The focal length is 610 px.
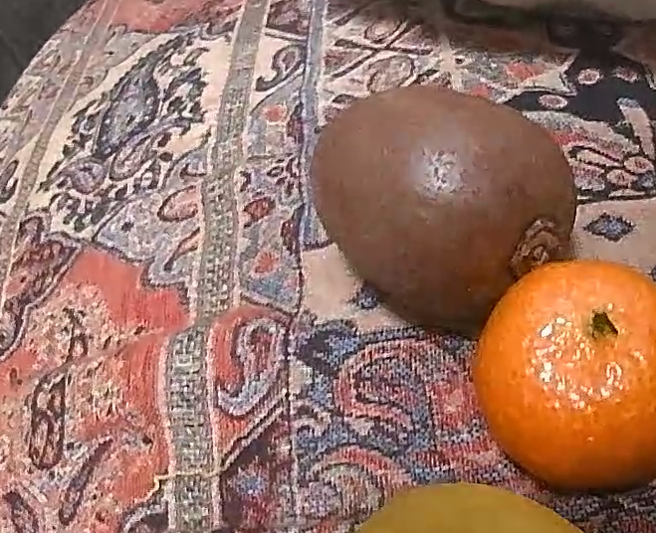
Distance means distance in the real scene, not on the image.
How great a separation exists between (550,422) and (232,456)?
0.082 m

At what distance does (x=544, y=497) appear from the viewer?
11.7 cm

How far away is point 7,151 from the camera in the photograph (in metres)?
0.288

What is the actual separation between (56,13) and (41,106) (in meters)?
0.187

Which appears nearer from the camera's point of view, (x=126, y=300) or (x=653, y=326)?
(x=653, y=326)

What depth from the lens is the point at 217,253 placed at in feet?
0.620

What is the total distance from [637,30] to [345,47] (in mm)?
113

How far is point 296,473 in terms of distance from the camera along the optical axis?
139mm

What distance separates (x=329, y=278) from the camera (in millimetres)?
169

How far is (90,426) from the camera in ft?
0.550

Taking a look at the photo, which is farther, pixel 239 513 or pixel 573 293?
pixel 239 513

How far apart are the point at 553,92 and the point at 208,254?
0.123 metres

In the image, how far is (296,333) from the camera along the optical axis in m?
0.160

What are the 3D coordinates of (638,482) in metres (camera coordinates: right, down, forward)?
(0.060, 0.041, 0.103)

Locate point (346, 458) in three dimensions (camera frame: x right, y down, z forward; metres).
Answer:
(0.004, 0.044, 0.137)

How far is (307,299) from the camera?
0.168 m

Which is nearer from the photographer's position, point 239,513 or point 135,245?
point 239,513
